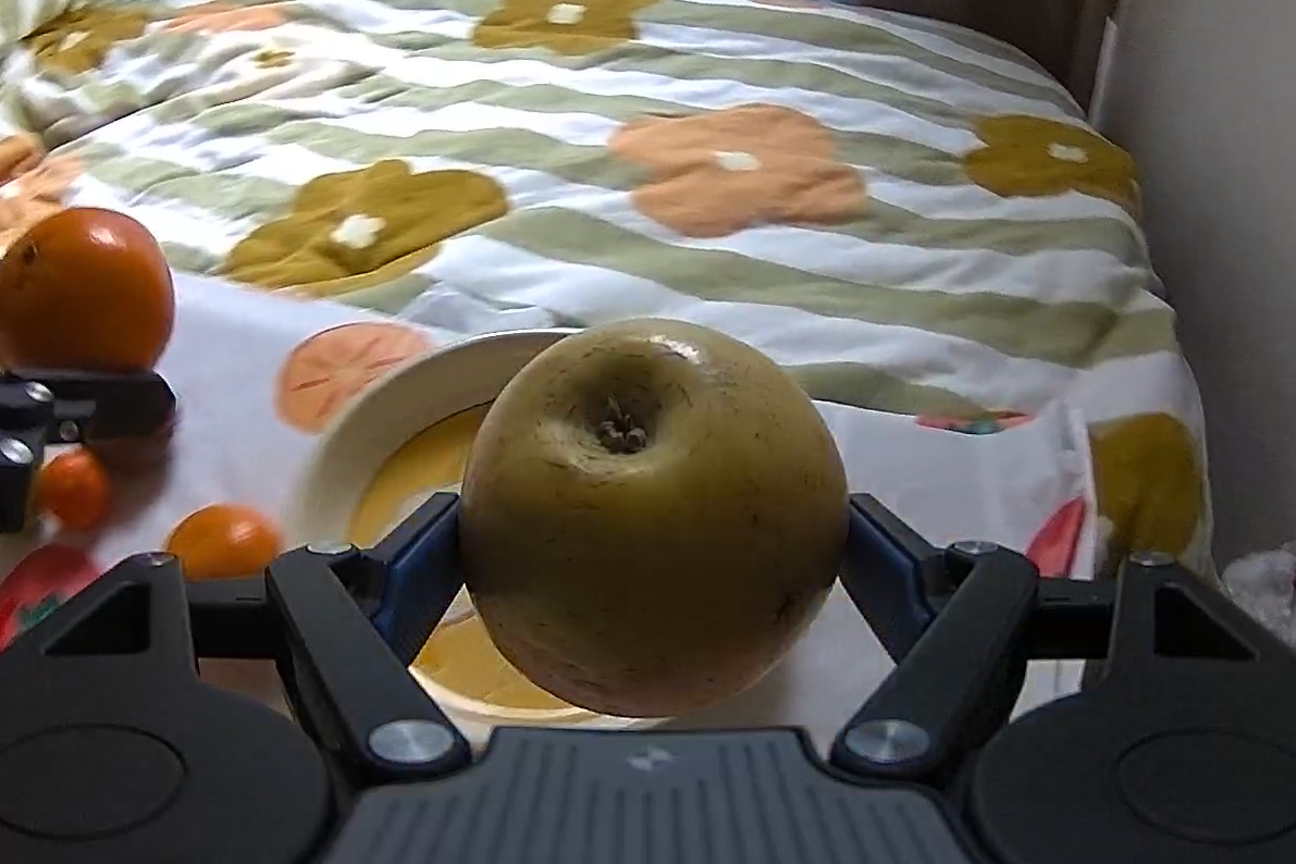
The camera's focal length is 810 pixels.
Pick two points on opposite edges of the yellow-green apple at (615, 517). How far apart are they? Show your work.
Real size ≈ 5.9 cm
Opposite edges: (460, 517), (848, 517)
Size in pixels = 848 − 460 = 388 px
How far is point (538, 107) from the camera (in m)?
0.967
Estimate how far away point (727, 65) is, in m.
1.043
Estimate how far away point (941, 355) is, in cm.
65.5
